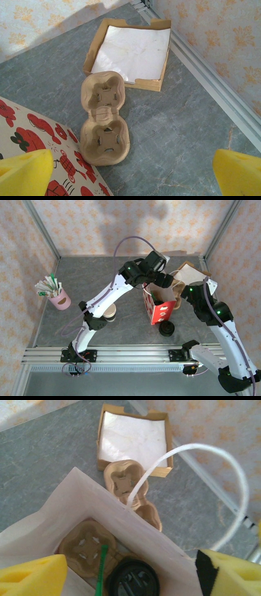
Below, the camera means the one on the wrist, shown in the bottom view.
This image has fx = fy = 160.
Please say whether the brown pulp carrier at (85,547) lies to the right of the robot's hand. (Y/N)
N

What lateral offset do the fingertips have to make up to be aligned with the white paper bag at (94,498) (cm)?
About 4.7 centimetres to the left.

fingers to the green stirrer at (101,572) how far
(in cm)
About 26.6 centimetres straight-line.

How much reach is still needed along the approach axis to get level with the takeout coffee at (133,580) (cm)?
Approx. 10.8 centimetres.

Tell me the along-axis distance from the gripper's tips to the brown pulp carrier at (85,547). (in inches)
8.6 inches from the fingertips.

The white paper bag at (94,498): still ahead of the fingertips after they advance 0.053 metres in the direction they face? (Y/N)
Y

